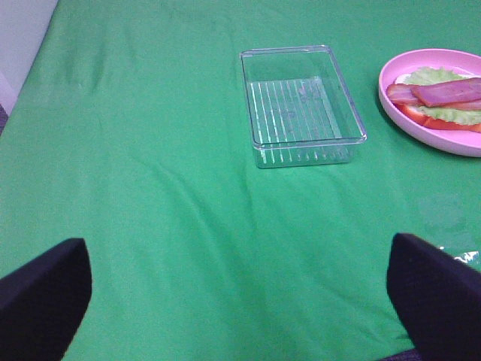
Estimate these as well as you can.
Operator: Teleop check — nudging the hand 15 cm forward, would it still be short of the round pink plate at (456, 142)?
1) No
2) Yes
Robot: 2
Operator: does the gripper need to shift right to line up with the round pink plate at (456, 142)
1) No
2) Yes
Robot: 2
